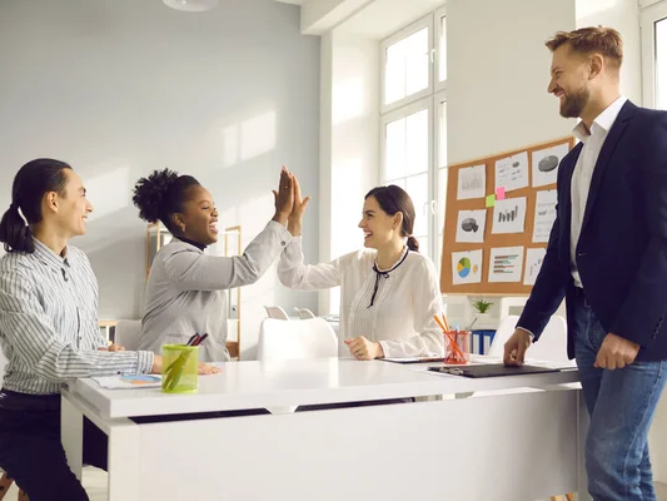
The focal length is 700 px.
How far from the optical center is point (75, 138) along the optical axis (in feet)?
17.6

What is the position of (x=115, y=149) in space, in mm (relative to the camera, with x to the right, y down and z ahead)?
(-1698, -786, 5495)

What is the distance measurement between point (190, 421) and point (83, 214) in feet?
2.38

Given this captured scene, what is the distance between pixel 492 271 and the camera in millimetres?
3995

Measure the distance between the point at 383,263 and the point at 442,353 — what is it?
17.0 inches

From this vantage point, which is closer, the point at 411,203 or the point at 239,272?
the point at 239,272

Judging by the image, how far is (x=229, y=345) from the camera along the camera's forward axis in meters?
5.43

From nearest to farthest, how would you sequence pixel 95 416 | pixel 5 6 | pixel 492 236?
pixel 95 416 → pixel 492 236 → pixel 5 6

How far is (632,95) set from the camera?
3.56m

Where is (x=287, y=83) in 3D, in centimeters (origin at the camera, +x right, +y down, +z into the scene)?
(-40, -146, 616)

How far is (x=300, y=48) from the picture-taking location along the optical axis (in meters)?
6.21

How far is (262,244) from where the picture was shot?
1958mm

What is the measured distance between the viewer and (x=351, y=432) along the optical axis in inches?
57.6

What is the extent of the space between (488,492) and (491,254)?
2507mm

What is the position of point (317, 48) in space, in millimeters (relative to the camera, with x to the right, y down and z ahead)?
(-145, -1806, 6297)

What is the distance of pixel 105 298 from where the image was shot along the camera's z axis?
539cm

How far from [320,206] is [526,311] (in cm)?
438

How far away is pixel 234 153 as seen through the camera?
5902mm

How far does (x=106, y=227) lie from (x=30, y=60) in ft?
4.45

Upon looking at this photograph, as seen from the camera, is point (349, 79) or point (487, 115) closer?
point (487, 115)

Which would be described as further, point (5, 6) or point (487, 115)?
point (5, 6)

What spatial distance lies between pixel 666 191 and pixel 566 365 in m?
0.65

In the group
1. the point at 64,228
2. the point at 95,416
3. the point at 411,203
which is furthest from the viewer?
the point at 411,203
